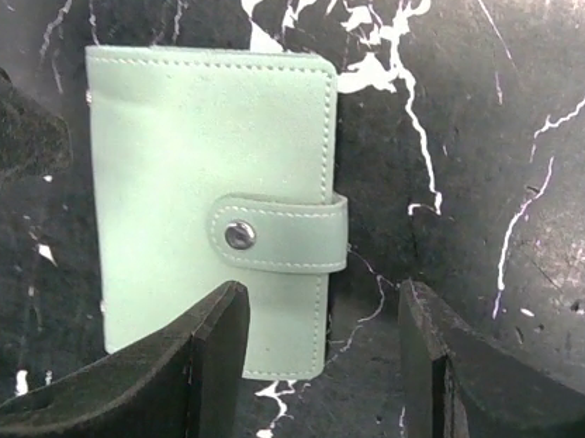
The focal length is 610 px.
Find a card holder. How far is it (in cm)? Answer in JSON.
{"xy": [211, 118], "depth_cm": 18.1}
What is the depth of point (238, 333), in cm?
13.8
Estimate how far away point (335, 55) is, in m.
0.184
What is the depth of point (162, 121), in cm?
18.3
